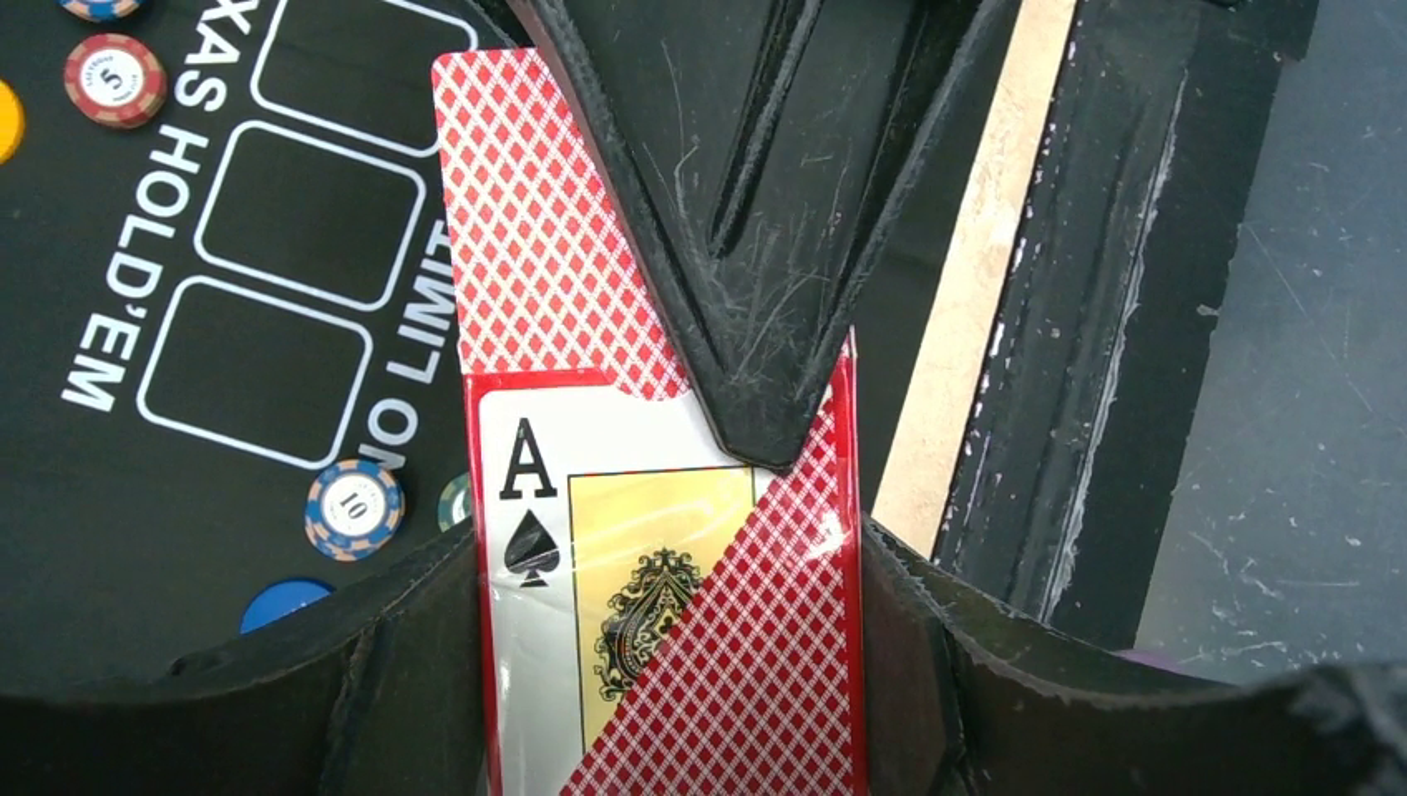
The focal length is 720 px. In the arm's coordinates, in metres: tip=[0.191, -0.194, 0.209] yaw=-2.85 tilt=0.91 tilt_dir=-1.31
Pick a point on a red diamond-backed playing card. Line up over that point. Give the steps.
Red diamond-backed playing card: at (671, 556)
Spot straight below the gripper: (676, 521)
Gap right in the image ≈ -0.001 m
Gap up in the image ≈ -0.002 m
Image right, in the arm's axes = (cos(yaw), sin(yaw)) = (cos(-2.85), sin(-2.85)) = (-0.958, -0.287)
Image up, in the arm's axes = (-sin(yaw), cos(yaw)) = (0.287, -0.958)
Move = gap right × image right + gap up × image up = -0.001 × (-0.958, -0.287) + (-0.002) × (0.287, -0.958) = (0.000, 0.002) m
New position = tip + move = (0.191, -0.194) + (0.000, 0.002) = (0.191, -0.192) m
Distance to move = √(0.000² + 0.002²) = 0.002 m
Already lined up (within 0.02 m)? 0.002 < 0.02, so yes
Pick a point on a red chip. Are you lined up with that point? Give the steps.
Red chip: at (115, 75)
Spot straight below the gripper: (676, 521)
Gap right in the image ≈ -0.257 m
Gap up in the image ≈ 0.184 m
Image right, in the arm's axes = (cos(yaw), sin(yaw)) = (cos(-2.85), sin(-2.85)) = (-0.958, -0.287)
Image up, in the arm's axes = (-sin(yaw), cos(yaw)) = (0.287, -0.958)
Move = gap right × image right + gap up × image up = -0.257 × (-0.958, -0.287) + 0.184 × (0.287, -0.958) = (0.299, -0.103) m
New position = tip + move = (0.191, -0.194) + (0.299, -0.103) = (0.490, -0.297) m
Distance to move = √(0.299² + (-0.103)²) = 0.316 m
Lined up (within 0.02 m)? 0.316 ≥ 0.02, so no
